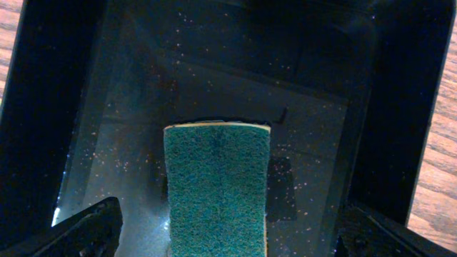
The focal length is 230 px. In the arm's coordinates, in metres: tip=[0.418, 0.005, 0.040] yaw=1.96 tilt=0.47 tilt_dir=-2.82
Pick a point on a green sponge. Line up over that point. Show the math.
Green sponge: at (216, 150)
Spot straight below the gripper: (226, 196)
Offset right in the image ≈ -0.006 m
Offset up in the image ≈ 0.023 m
Image right, in the arm's axes = (cos(yaw), sin(yaw)) = (cos(1.96), sin(1.96)) = (-0.379, 0.925)
Image up, in the arm's axes = (-sin(yaw), cos(yaw)) = (-0.925, -0.379)
Move = offset right · image right + offset up · image up = -0.006 · (-0.379, 0.925) + 0.023 · (-0.925, -0.379) = (-0.019, -0.014) m
Goal = tip + move = (0.418, 0.005) + (-0.019, -0.014) = (0.399, -0.009) m
Length of the move = √((-0.019)² + (-0.014)²) = 0.024 m
Already lined up (within 0.02 m)? 0.024 ≥ 0.02, so no
